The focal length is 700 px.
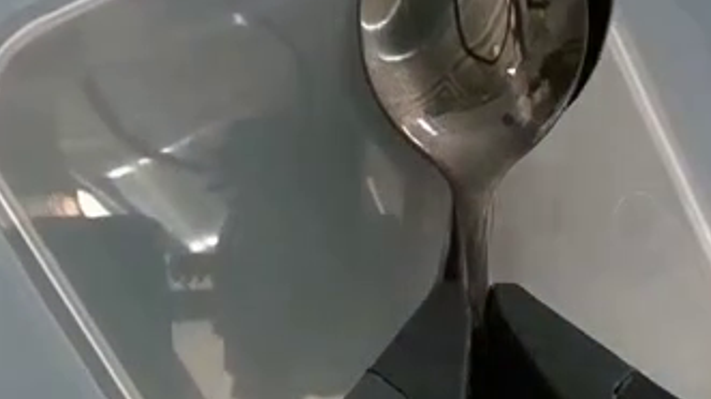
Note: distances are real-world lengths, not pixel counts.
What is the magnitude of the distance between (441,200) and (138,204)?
0.06 metres

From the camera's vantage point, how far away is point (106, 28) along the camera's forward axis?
5.16 inches

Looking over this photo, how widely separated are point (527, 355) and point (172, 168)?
3.12 inches

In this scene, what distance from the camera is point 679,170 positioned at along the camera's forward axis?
14.4 centimetres

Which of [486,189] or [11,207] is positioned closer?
[486,189]

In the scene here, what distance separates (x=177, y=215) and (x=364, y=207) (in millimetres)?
35

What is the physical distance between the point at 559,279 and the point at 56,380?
9.9 centimetres

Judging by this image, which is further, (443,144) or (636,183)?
(636,183)

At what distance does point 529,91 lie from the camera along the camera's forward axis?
10.3 centimetres

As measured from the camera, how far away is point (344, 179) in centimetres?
13.7

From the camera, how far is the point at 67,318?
133 mm

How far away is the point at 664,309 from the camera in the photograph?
0.14m

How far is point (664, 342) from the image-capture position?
0.477 ft

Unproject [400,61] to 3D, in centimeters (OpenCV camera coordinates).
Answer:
(0.7, -2.1, 10.4)

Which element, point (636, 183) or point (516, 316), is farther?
point (636, 183)

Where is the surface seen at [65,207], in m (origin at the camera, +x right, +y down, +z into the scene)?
(-0.052, 0.001, 0.131)

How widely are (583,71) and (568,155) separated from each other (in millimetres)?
40

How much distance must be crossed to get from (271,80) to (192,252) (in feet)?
0.12

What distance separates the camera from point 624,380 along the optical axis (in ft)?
0.23

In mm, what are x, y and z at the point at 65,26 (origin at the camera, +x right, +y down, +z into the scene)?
(-51, -31, 130)

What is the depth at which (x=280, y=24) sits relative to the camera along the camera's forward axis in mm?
135
